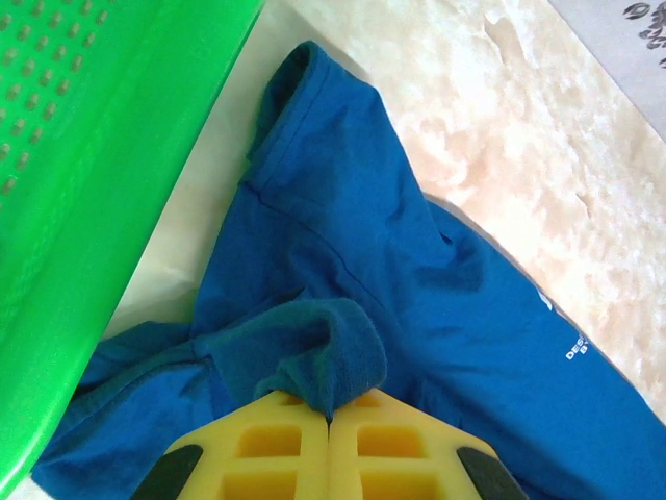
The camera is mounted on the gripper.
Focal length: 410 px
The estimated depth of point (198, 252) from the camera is 8.0 inches.
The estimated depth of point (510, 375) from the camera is 11.5 inches.
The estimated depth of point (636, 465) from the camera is 14.8 inches.
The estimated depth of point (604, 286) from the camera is 14.4 inches.
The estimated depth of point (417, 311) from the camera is 9.9 inches.
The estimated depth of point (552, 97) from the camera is 12.6 inches.
